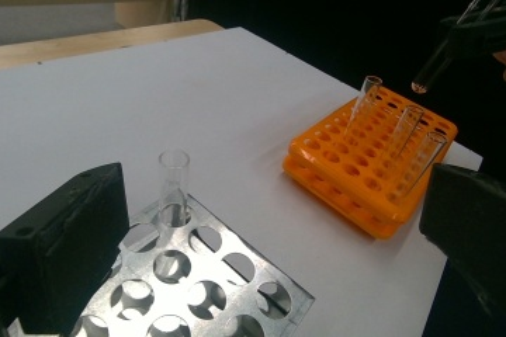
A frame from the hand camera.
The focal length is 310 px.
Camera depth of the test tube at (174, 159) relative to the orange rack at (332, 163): closer.
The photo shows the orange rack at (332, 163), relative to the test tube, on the right.
